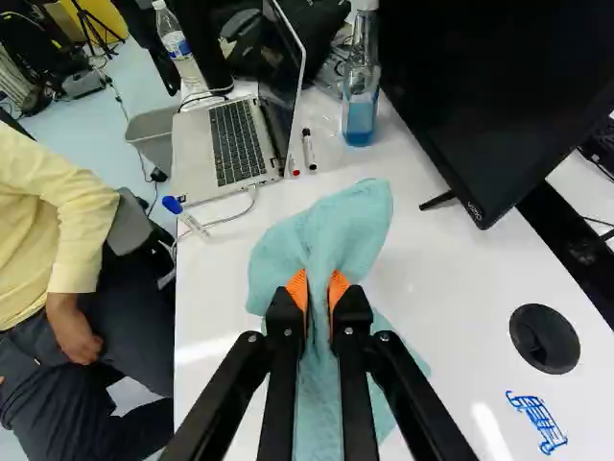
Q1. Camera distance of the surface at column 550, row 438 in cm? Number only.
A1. 24.6

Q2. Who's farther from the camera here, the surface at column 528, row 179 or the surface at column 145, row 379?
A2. surface at column 145, row 379

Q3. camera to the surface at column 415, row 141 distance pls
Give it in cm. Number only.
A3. 48.7

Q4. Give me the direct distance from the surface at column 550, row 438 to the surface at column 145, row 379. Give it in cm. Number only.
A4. 72.4

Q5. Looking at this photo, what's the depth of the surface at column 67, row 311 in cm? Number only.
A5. 44.7

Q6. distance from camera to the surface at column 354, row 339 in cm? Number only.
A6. 12.3

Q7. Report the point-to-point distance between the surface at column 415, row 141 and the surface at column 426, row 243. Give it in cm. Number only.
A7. 24.4

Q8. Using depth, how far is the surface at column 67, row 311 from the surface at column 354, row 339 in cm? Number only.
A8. 61.7

